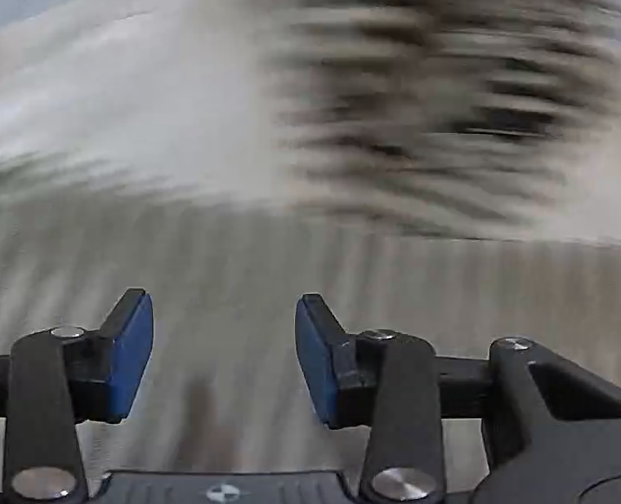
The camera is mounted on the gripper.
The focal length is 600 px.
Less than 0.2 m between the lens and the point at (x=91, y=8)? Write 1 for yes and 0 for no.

0

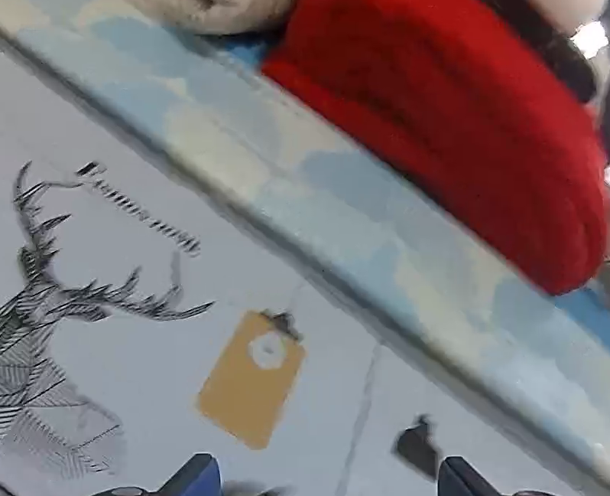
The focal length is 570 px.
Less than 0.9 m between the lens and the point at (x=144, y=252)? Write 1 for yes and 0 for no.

1

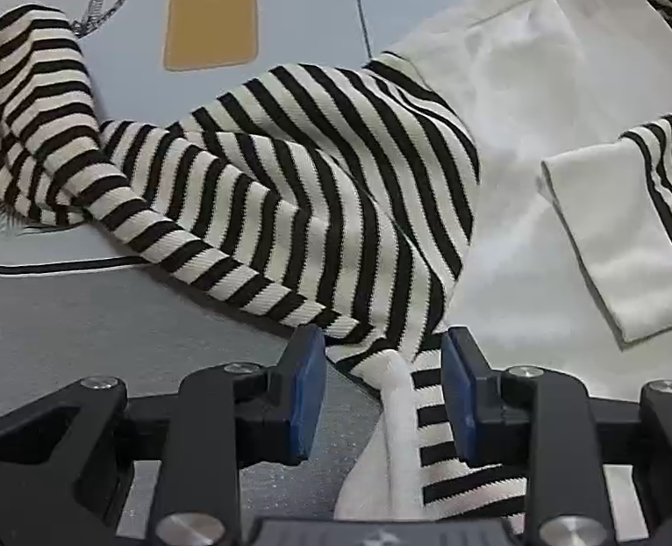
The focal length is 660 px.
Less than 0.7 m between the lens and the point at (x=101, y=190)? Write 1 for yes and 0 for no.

1

